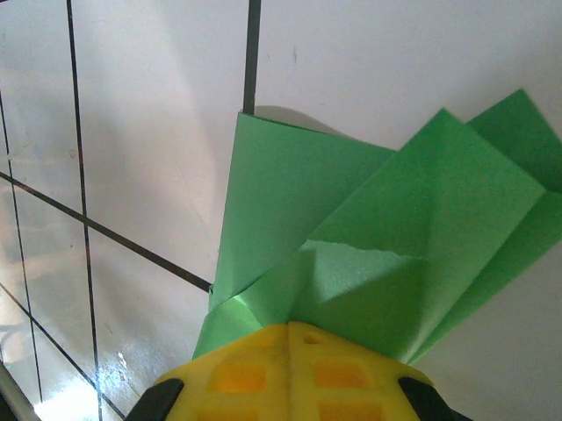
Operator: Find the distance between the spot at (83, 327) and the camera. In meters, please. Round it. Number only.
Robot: 0.19
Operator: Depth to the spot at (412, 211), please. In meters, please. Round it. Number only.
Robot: 0.06
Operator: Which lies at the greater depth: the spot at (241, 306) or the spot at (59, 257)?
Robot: spot at (59, 257)
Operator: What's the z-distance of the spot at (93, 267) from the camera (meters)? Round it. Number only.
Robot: 0.17
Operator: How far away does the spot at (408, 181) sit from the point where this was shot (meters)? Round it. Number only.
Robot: 0.06
